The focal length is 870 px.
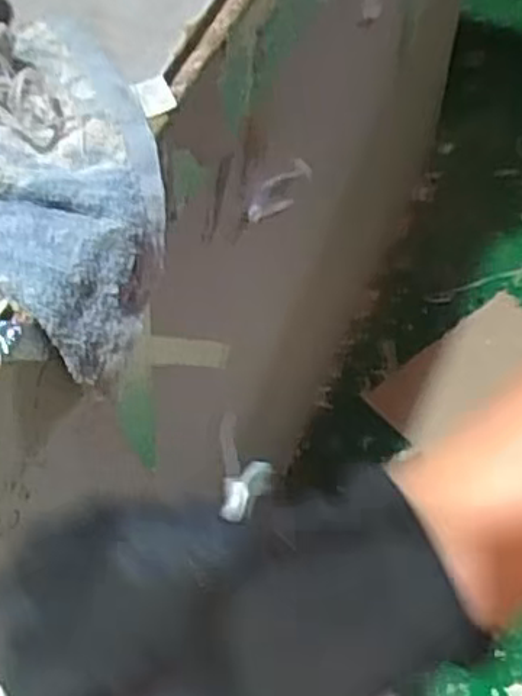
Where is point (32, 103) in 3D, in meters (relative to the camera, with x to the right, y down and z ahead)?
(-0.138, -0.142, 0.557)

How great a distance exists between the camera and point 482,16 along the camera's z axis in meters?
1.712

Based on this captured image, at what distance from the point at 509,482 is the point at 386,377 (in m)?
1.109

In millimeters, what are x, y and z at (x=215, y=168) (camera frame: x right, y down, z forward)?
(-33, -121, 646)

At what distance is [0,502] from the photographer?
0.481 m

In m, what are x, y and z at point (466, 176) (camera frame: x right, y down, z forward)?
(0.341, -0.274, 1.538)

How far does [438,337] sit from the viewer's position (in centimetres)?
138.8

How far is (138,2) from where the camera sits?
1.995 ft

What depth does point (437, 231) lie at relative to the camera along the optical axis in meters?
1.491

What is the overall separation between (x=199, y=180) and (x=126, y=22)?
0.104m

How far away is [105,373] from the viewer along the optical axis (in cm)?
51.0

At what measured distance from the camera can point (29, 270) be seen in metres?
0.465

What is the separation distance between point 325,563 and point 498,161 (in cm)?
142.6

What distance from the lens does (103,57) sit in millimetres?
570

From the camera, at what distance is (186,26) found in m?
0.595

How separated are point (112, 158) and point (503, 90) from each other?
124.7 centimetres

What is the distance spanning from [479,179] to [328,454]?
590 millimetres
